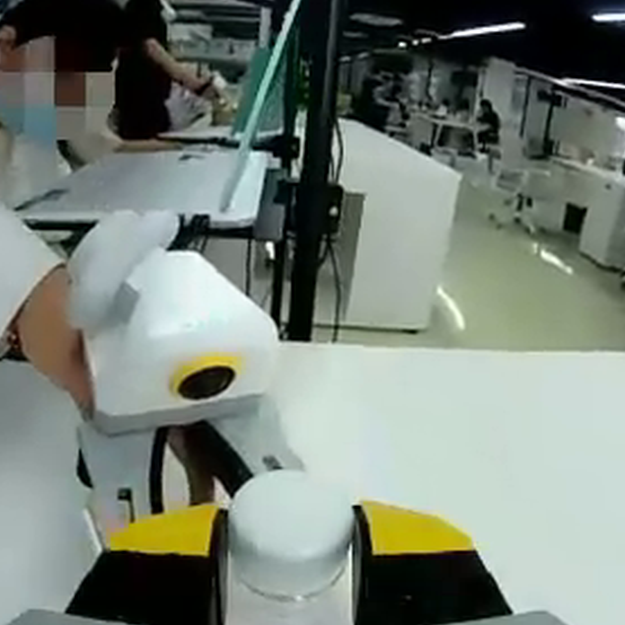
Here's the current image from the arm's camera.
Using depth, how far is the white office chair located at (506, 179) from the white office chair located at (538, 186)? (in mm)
337 mm.
